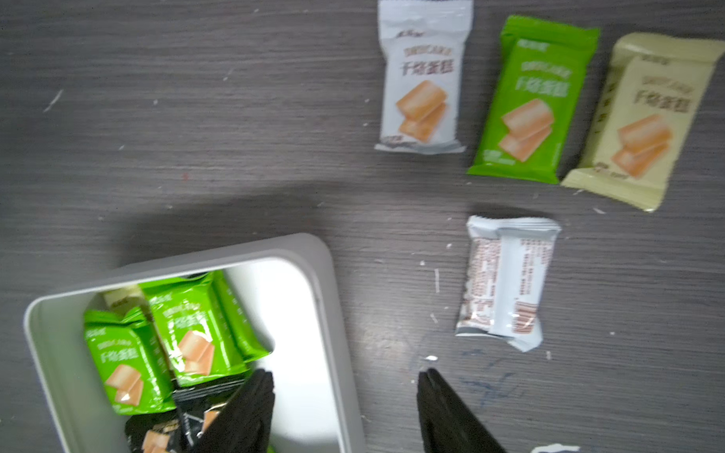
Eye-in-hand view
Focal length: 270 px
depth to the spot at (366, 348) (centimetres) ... 20.2
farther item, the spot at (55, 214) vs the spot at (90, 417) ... spot at (55, 214)
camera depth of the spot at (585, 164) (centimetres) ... 16.4
